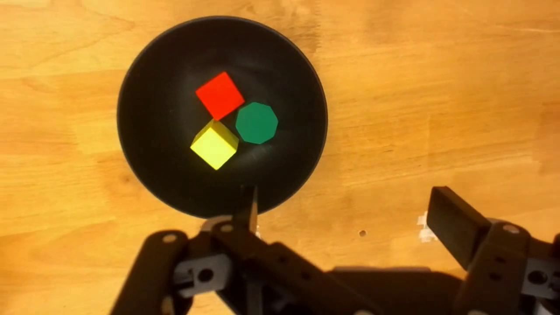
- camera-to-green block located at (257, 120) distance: 30.5 cm
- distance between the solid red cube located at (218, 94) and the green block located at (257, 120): 4.3 cm
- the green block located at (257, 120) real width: 3.8 cm
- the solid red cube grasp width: 3.3 cm
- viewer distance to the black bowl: 27.7 cm
